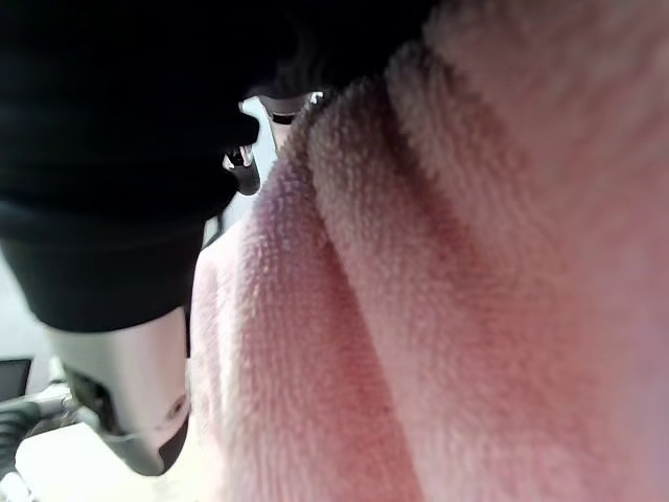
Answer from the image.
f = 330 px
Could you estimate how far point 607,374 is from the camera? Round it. 0.07 metres
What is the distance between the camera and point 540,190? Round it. 0.07 metres
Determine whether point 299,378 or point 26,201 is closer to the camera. point 26,201
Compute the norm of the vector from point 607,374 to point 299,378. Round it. 0.07 metres
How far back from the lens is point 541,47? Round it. 0.06 metres
